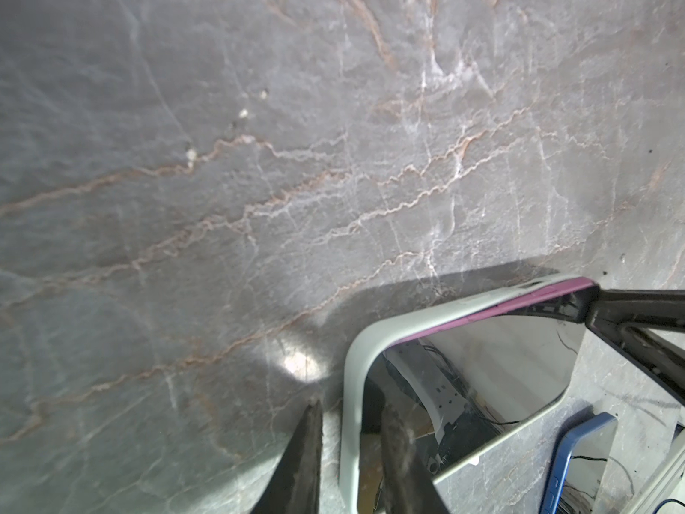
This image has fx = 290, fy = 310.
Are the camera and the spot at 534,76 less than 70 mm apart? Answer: no
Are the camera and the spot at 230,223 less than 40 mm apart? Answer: no
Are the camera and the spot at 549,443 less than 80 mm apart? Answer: no
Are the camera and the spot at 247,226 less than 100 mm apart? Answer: yes
